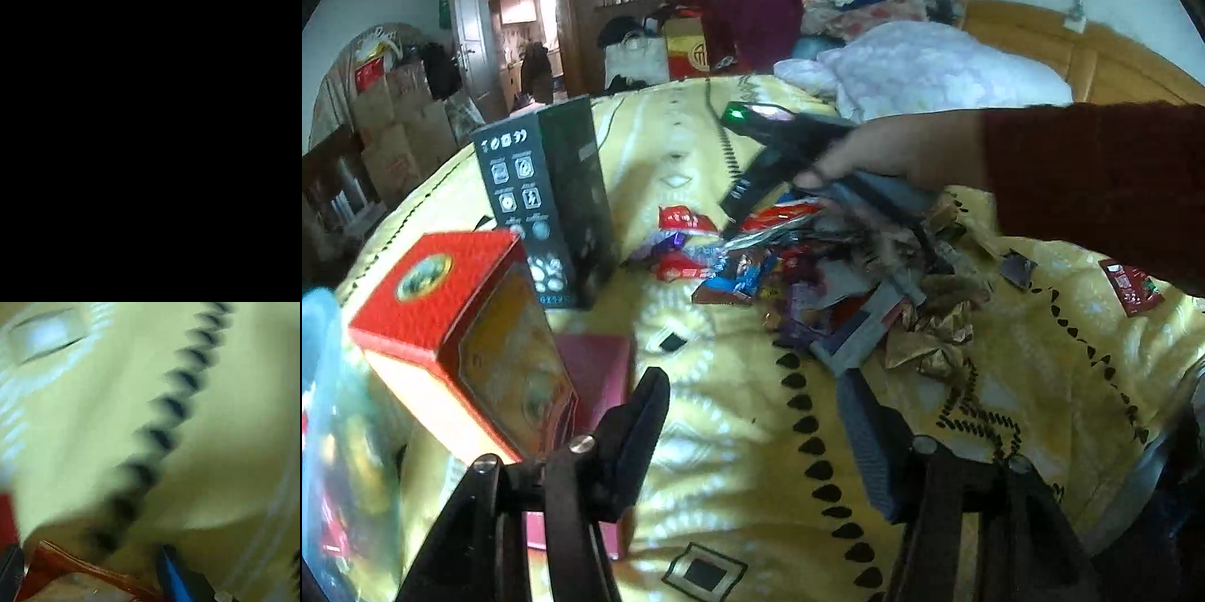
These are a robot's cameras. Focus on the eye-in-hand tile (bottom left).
the surface at x=216, y=388 depth (from camera): 13 centimeters.
the surface at x=64, y=534 camera range: 10 centimeters.
the surface at x=48, y=582 range from camera: 9 centimeters.
distance from the surface at x=229, y=494 to the surface at x=64, y=534: 8 centimeters.
the surface at x=137, y=548 range from camera: 10 centimeters.
the surface at x=229, y=494/the surface at x=202, y=590 closer to camera: The surface at x=202, y=590.
